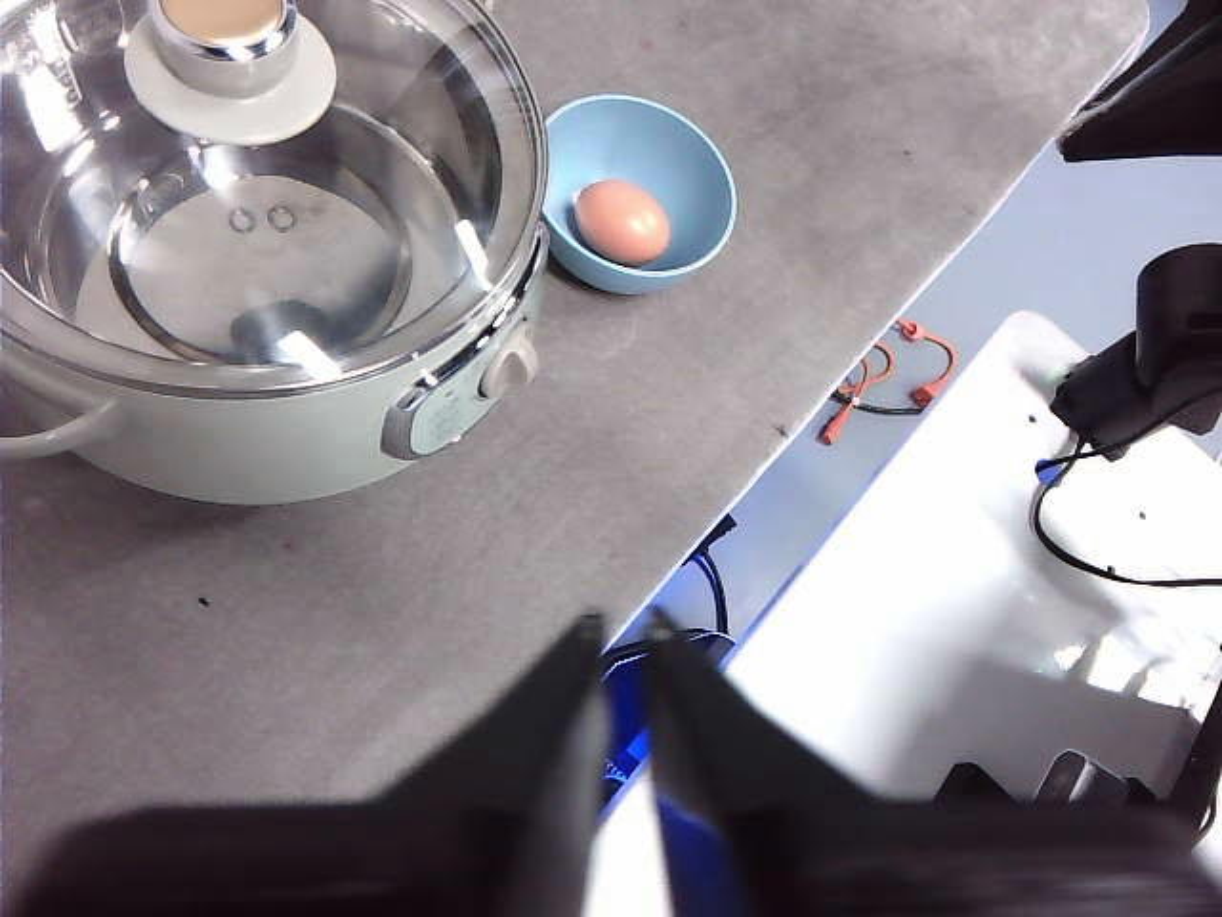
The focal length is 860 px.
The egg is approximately 5.3 centimeters in width.
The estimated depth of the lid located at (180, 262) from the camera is 40.7 centimeters.
